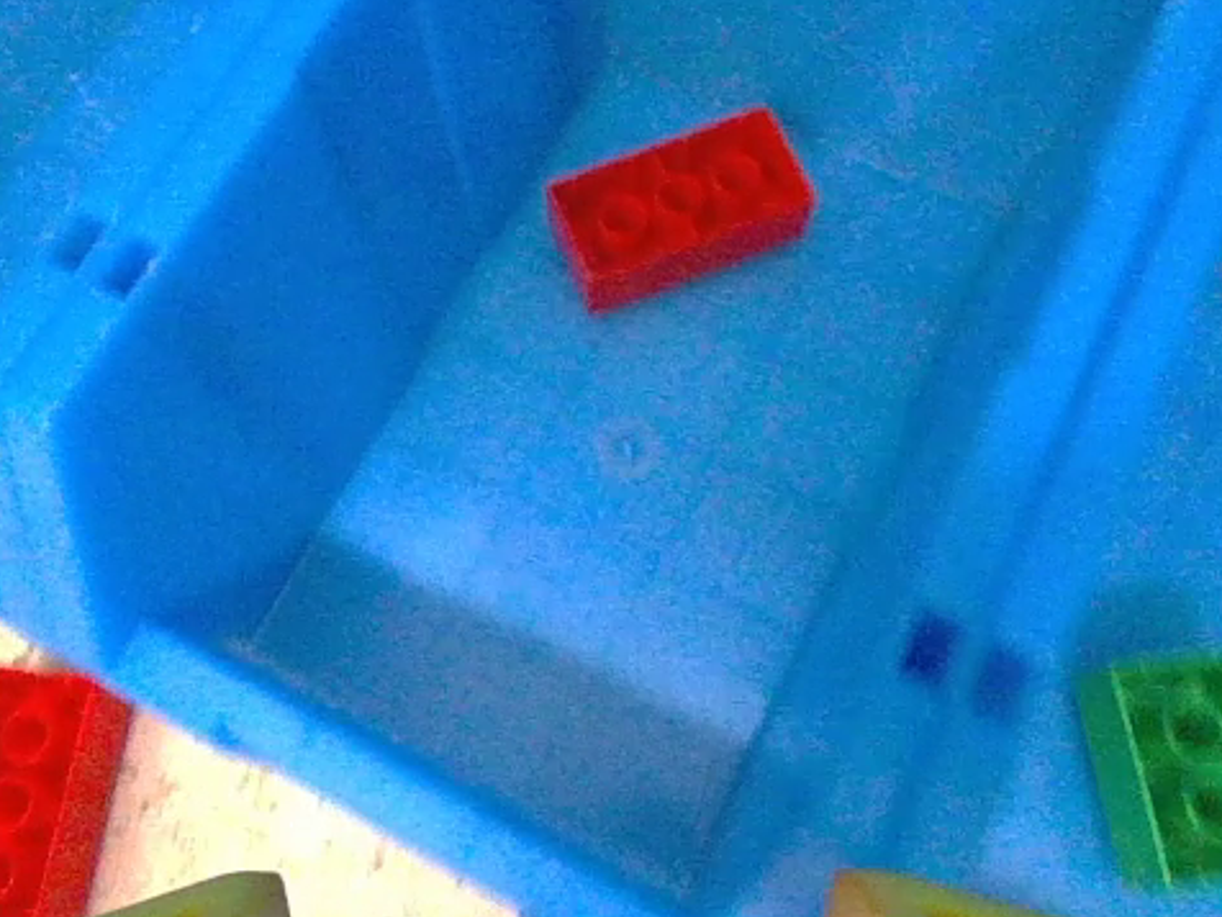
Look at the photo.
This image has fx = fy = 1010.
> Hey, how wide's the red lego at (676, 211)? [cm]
Approx. 3.5 centimeters.
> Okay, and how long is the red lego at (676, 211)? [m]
Approx. 0.067 meters.
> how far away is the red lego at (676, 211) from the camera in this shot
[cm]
Approx. 26.7 centimeters.
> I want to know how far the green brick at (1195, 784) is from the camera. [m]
Approx. 0.215 meters.
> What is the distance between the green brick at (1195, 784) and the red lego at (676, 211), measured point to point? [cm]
Approx. 18.3 centimeters.
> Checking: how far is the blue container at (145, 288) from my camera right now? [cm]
Approx. 16.9 centimeters.
